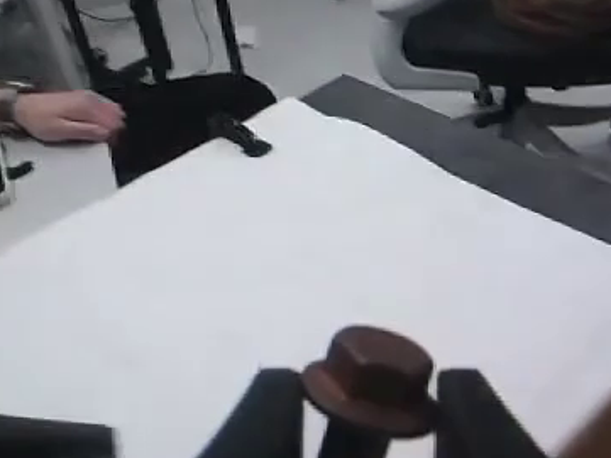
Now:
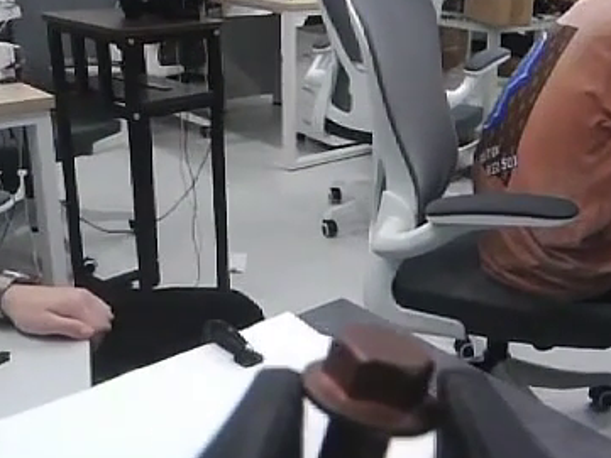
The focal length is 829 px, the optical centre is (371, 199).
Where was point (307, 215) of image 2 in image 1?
out of view
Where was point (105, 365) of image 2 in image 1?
[128, 162]
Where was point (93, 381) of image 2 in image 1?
[118, 181]
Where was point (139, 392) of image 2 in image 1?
[158, 195]
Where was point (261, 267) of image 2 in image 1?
[273, 39]
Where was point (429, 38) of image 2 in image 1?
out of view
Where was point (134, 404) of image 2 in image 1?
[155, 207]
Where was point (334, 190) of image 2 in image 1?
out of view
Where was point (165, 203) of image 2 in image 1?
out of view
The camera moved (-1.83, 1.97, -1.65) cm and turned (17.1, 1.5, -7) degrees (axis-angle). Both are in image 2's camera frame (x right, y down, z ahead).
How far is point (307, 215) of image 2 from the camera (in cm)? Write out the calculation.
Same point in image 1: out of view, so can't triangulate
Depth ~ 310.2 cm
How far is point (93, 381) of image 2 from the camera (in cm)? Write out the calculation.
Same point in image 1: (118, 181)
Lens distortion: small
With the camera's turn undone = (118, 181) rotated by (-17.1, -1.5, 7) degrees = (74, 401)
Parallax in y = 401 - 381 = 20 px
Pixels from centre = 401 - 199 = 202 px
Depth = (focal length * move down - pixels from centre * move ahead) / parallax = (829 * 1.97 - 202 * (-1.65)) / 20 = (1633.13 - (-333.3)) / 20 = 1966.43 / 20 = 98.3 cm
